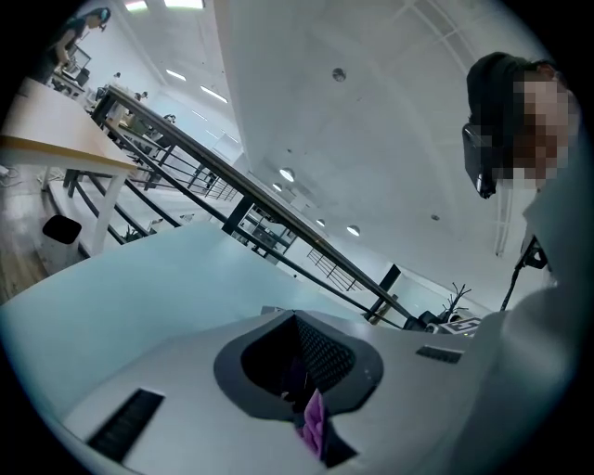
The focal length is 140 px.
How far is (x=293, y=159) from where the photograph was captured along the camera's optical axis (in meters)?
4.33

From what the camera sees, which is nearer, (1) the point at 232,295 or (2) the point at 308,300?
(1) the point at 232,295

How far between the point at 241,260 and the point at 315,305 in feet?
1.17

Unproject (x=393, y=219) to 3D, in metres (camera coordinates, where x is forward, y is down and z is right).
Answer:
(3.391, -0.505, 2.649)

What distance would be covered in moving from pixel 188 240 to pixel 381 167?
347.8 cm

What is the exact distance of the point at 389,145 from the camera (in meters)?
2.08

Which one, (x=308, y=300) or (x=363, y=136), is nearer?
(x=308, y=300)

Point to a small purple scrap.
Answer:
(316,425)

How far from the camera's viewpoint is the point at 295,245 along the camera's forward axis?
7.80 metres

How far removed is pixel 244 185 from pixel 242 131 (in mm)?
3240

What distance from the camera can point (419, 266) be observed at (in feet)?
12.38

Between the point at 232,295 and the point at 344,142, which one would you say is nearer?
the point at 232,295

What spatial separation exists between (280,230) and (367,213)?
478.7 centimetres

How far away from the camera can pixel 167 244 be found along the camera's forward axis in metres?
0.25

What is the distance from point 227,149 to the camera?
4.15 meters

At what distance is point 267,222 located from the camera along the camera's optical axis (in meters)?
7.46

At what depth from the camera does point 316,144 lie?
3.23 meters

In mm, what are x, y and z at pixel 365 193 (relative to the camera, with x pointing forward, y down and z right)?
(3562, -1227, 1875)
